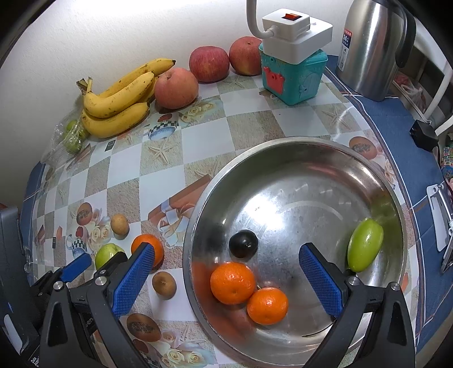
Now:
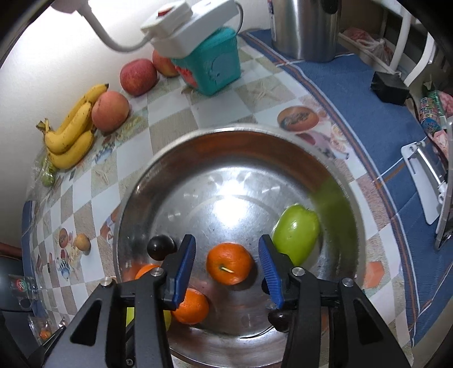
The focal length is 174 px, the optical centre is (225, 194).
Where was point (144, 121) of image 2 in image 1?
[219, 109]
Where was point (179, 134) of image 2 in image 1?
[262, 134]
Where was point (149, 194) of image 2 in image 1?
[234, 187]
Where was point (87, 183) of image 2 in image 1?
[134, 158]
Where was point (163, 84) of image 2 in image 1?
[234, 79]
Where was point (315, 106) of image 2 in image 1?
[374, 140]
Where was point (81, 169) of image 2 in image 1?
[126, 142]
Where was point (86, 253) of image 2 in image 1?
[120, 237]
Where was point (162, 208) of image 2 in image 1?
[245, 203]
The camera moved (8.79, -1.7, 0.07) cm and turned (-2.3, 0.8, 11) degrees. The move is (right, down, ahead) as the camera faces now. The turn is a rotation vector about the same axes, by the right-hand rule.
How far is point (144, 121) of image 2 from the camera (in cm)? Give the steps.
In image 1: (219, 109)
Lens distortion: too large to triangulate
Depth by eye ≈ 23.3 cm
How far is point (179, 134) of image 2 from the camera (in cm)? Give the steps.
In image 1: (262, 134)
Lens distortion: too large to triangulate
Depth by eye ≈ 20.7 cm
